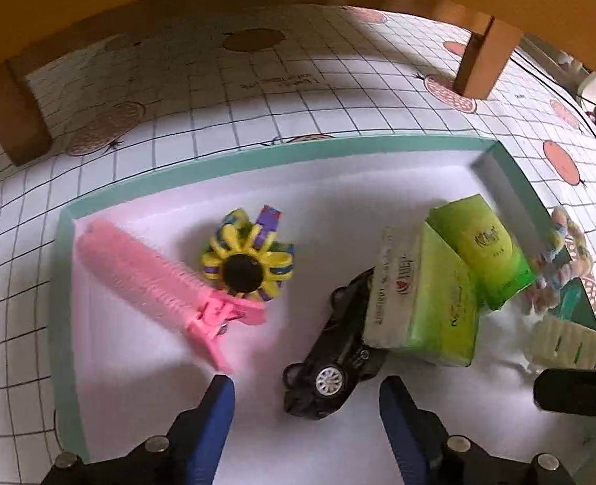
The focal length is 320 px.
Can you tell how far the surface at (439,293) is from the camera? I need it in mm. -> 113 millimeters.
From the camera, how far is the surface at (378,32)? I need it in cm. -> 35.0 centimeters.
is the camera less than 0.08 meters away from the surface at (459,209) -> No.
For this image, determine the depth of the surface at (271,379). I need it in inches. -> 5.4 inches.
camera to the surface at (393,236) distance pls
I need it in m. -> 0.123 meters.
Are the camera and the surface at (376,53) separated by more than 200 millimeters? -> Yes.
